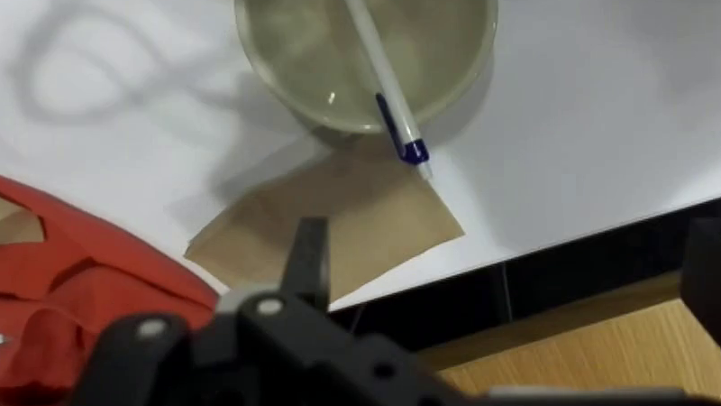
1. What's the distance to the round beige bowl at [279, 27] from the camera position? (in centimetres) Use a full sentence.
Along the camera's viewing axis, the round beige bowl at [279, 27] is 36.7 centimetres out.
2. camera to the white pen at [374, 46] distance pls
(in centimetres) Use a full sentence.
The camera is separated from the white pen at [374, 46] by 34.7 centimetres.
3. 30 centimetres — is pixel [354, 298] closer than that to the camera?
Nope
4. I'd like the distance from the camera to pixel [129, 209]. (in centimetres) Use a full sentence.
Looking through the camera, pixel [129, 209] is about 48.2 centimetres away.
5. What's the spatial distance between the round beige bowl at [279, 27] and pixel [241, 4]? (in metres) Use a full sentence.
The estimated distance from pixel [241, 4] to the round beige bowl at [279, 27] is 0.036 metres.
